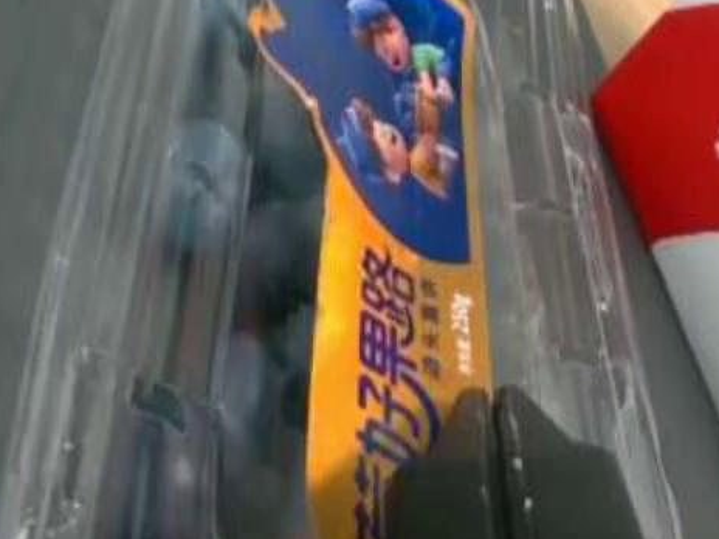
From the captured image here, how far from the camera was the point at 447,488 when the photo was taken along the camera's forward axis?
0.389 ft

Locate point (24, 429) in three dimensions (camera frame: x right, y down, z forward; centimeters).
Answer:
(-5.1, 1.9, 11.9)

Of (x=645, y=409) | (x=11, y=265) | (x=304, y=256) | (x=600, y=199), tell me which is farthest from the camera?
(x=600, y=199)

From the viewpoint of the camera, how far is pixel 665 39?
33.8cm

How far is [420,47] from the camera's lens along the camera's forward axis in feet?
0.612

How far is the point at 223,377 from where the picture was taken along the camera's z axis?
144 mm

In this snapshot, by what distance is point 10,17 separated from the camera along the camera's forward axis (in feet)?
0.517

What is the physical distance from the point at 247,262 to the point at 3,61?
53 millimetres

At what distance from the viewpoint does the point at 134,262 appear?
0.493ft

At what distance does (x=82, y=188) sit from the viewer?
14.9 centimetres

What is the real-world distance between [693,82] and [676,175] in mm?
31

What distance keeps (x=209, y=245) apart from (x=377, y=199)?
3.4 cm

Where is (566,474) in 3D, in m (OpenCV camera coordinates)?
(0.034, 0.025, 0.118)

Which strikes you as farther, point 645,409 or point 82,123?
point 645,409

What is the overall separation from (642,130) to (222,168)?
0.239m

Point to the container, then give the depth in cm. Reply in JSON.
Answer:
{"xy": [406, 326], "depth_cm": 14.8}

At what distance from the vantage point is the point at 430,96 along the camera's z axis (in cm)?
18.0

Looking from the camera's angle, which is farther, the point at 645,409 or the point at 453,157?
the point at 645,409
